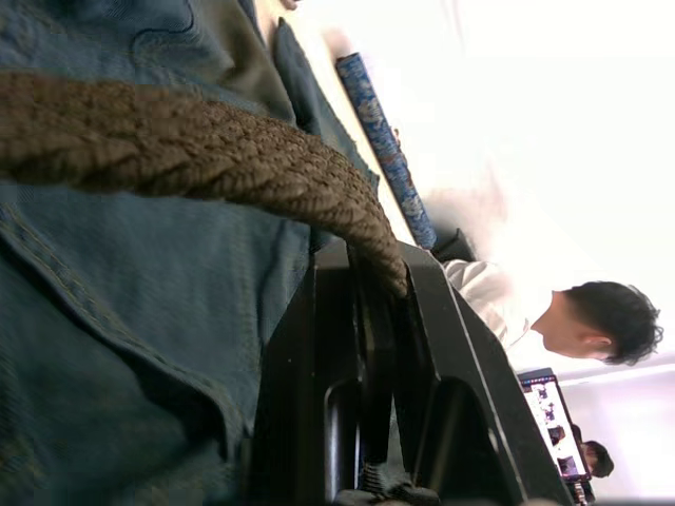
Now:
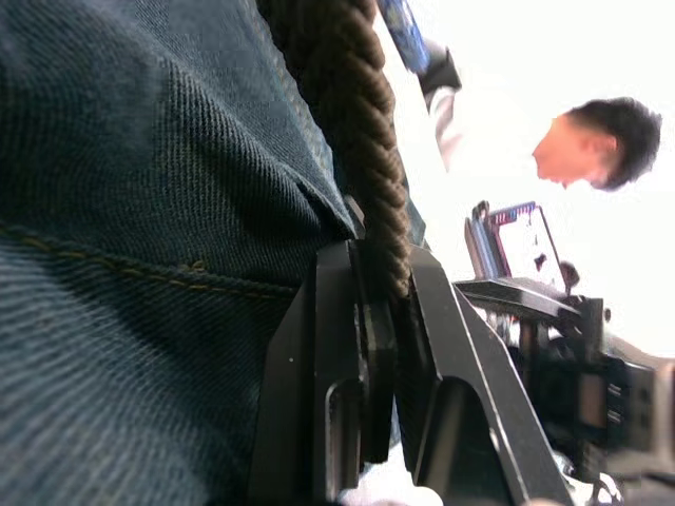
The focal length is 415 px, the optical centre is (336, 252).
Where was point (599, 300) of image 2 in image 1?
hidden
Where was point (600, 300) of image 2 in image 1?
hidden
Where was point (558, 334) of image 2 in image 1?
hidden
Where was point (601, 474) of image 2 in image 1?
out of view
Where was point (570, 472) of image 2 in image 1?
out of view
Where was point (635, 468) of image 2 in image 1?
out of view
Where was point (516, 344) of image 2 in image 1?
hidden
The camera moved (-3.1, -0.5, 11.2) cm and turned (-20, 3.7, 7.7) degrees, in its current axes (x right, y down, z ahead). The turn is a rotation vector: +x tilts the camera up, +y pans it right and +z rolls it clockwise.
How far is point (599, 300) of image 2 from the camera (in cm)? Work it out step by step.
Same point in image 1: hidden, so can't triangulate
Depth by eye ≈ 17.1 cm
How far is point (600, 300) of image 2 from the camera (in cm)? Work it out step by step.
Same point in image 1: hidden, so can't triangulate
Depth by eye ≈ 17.1 cm
